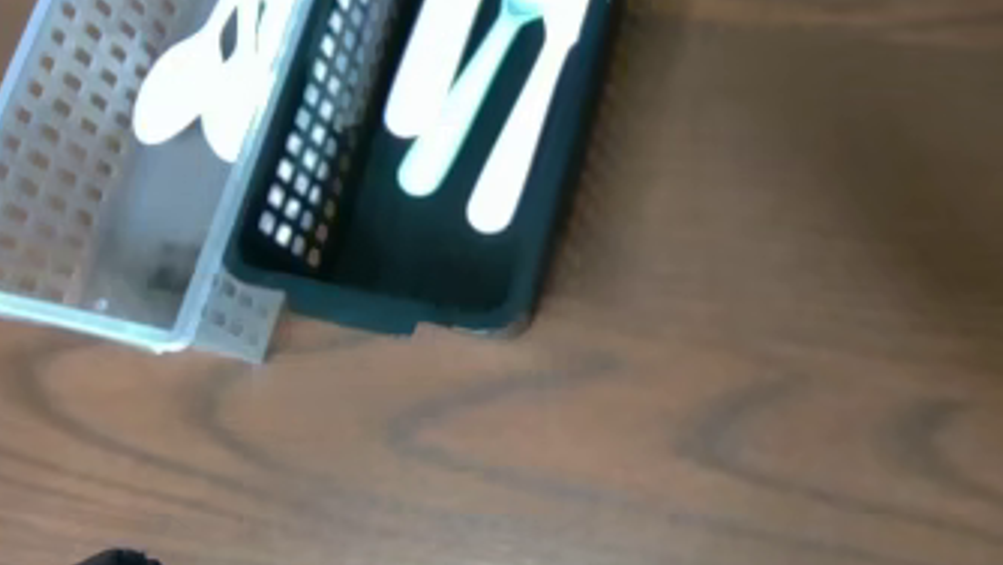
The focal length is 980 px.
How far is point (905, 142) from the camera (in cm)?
47.7
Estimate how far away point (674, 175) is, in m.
0.481
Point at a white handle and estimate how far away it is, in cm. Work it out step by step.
Pixel: (430, 154)
Endpoints: (412, 193), (502, 13)
Size in the image = √((502 - 412)² + (193 - 13)²) = 201 px
Actual size ≈ 10.5 cm
Depth = focal length · actual size / size in the image = 980 · 10.5 / 201 = 51.2 cm
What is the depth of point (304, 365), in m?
0.468
